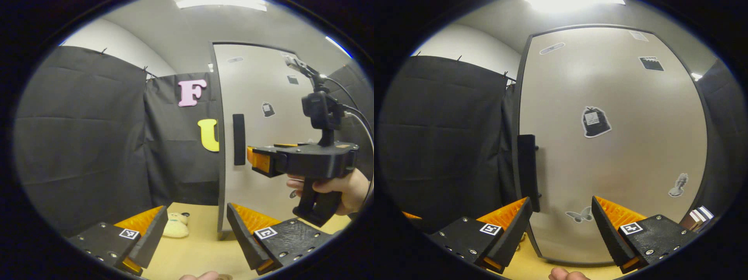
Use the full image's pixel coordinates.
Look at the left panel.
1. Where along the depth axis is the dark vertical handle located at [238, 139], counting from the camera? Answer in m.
0.315
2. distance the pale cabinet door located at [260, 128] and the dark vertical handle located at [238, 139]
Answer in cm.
7.7
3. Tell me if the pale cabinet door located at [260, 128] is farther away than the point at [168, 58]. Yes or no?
No.
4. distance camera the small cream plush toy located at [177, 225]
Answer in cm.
45.3
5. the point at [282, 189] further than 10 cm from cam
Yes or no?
Yes.
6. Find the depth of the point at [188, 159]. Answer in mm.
1022
